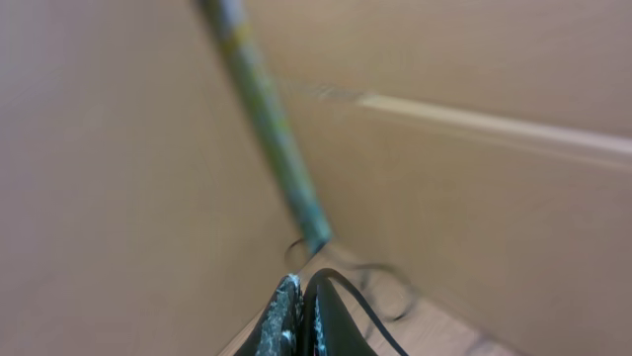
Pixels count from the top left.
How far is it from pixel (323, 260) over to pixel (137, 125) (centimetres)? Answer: Around 51.9 centimetres.
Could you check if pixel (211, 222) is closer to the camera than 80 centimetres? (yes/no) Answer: Yes.
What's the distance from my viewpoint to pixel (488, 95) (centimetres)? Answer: Around 29.1 centimetres.
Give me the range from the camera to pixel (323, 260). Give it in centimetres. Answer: Around 78.7 centimetres.
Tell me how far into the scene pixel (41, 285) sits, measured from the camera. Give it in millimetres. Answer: Around 421 millimetres.
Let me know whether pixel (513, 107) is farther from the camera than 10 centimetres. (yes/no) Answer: Yes.
